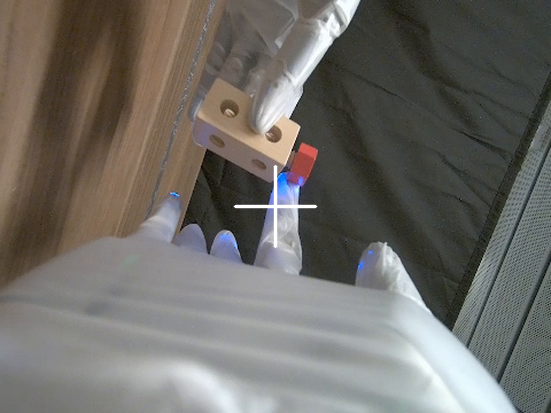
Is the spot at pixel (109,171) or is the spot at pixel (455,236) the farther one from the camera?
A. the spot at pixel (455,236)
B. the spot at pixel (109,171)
A.
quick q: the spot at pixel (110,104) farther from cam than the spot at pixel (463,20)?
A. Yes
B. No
B.
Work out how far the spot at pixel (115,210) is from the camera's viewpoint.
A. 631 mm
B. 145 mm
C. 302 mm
C.
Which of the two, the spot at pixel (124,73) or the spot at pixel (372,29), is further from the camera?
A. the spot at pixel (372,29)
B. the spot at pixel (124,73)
A.
